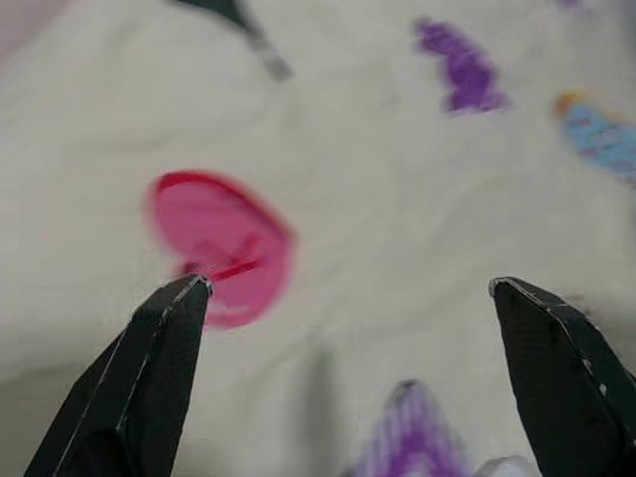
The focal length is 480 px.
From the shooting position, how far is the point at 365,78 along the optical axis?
1.065ft

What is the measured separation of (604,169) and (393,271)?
0.35 metres

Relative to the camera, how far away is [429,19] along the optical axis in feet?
1.46

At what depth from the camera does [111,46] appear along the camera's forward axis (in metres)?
0.23

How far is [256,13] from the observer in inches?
11.27

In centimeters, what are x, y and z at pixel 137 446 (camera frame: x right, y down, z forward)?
(-2.6, 3.0, 7.1)

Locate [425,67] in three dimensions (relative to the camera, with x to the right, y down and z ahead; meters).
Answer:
(0.088, -0.140, 0.389)

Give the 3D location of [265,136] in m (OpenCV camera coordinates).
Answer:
(-0.028, -0.054, 0.252)

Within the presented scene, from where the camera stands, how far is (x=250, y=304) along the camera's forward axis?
0.697 feet

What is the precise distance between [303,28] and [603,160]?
357mm

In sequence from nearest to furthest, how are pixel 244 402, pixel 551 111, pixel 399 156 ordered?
pixel 244 402 < pixel 399 156 < pixel 551 111

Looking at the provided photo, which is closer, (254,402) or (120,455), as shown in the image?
(120,455)

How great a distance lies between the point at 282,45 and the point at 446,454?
0.781 ft

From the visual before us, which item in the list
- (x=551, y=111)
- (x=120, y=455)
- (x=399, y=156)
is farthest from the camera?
(x=551, y=111)

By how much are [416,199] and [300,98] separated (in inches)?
3.53

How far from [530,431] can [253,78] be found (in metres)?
0.23

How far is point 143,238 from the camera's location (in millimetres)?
201

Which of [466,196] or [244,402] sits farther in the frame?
[466,196]

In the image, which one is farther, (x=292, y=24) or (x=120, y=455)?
(x=292, y=24)

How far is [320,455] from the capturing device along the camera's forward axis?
0.662 feet

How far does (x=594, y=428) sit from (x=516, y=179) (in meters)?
0.33

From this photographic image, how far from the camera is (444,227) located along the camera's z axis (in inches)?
11.29

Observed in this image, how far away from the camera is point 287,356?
216 millimetres
